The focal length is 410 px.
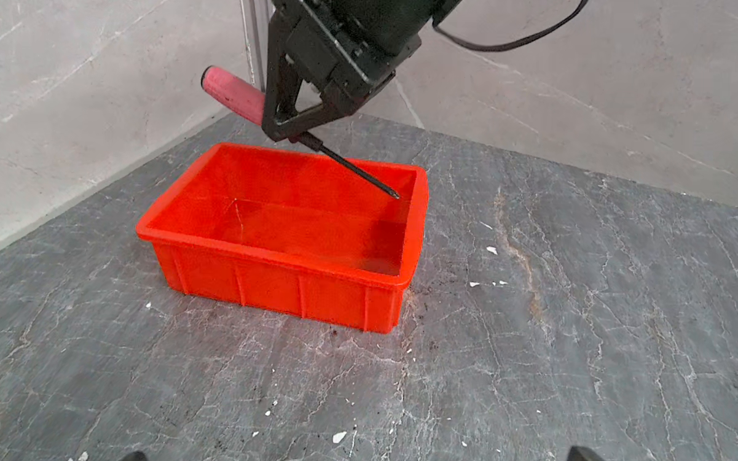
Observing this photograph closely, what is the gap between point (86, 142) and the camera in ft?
1.445

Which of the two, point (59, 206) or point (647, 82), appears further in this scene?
point (647, 82)

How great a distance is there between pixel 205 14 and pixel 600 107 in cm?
49.9

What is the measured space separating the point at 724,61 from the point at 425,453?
1.577 ft

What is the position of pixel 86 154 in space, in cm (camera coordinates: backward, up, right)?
(-44.5, 7.7, -30.9)

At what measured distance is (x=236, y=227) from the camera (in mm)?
391

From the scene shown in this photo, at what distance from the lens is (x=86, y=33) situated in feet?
1.348

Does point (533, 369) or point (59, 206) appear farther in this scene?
point (59, 206)

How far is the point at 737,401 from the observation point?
27.0 cm

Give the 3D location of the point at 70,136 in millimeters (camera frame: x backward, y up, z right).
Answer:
(-424, 91, -311)

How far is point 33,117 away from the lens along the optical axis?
1.277 feet

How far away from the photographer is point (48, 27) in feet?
1.246

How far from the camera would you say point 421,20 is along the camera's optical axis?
21.3cm

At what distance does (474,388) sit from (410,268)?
8.7 cm

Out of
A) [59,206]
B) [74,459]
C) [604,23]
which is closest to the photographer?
[74,459]

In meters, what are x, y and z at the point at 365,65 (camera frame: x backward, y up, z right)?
(-0.216, 0.079, -0.002)

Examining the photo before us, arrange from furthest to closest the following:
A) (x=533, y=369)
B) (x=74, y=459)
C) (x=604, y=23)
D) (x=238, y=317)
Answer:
1. (x=604, y=23)
2. (x=238, y=317)
3. (x=533, y=369)
4. (x=74, y=459)

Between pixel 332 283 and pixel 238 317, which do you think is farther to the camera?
pixel 238 317

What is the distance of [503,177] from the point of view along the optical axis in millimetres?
473

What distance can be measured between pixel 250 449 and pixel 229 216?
0.217 m

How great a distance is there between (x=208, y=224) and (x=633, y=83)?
481 mm

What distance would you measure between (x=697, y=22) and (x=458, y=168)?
10.50 inches

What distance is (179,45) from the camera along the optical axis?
1.682ft
